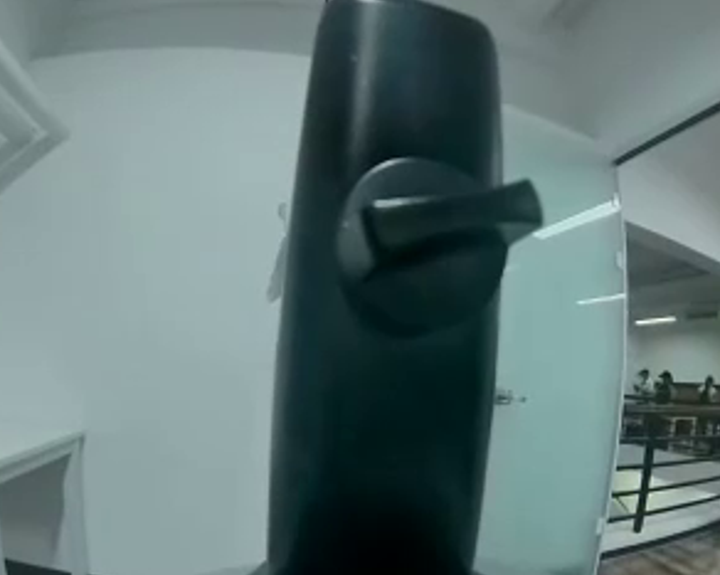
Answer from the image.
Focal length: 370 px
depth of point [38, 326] 1290 millimeters
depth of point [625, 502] 1999 millimeters
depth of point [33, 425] 1160 millimeters
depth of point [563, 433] 1534 millimeters
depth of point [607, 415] 1597 millimeters
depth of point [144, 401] 1304 millimeters
